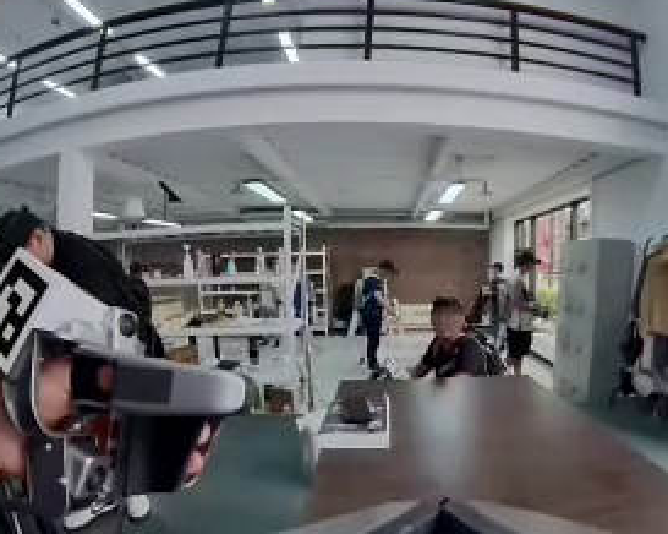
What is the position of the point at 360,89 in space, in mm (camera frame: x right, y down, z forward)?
(166, -1421, 2914)

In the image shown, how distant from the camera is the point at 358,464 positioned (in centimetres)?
78.0

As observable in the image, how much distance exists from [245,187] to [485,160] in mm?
3176

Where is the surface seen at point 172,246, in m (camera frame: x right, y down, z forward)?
(-2.452, -0.346, 5.742)

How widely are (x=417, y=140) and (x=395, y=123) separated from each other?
3.858 ft

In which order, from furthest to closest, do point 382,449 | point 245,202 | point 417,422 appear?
point 245,202, point 417,422, point 382,449

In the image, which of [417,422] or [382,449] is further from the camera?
[417,422]

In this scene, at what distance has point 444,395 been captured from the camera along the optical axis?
3.891ft

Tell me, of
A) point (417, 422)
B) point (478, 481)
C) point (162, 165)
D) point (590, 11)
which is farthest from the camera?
point (162, 165)

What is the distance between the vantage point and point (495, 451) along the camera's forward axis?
75.9 centimetres

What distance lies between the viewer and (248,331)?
10.527 feet

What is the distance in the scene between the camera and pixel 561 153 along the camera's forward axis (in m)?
3.774

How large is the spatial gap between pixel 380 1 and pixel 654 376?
406.9cm

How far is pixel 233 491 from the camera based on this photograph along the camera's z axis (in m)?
2.022

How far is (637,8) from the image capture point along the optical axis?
271.2 centimetres

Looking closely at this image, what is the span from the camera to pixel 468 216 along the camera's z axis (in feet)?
17.681

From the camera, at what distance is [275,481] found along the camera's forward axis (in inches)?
82.51

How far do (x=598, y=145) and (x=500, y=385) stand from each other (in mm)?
2718

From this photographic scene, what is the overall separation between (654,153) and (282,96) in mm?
3275

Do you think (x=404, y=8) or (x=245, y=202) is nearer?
(x=404, y=8)

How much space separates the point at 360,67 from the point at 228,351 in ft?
14.114

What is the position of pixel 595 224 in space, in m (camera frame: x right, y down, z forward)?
(3.064, -0.620, 3.713)

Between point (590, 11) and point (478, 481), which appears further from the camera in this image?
point (590, 11)
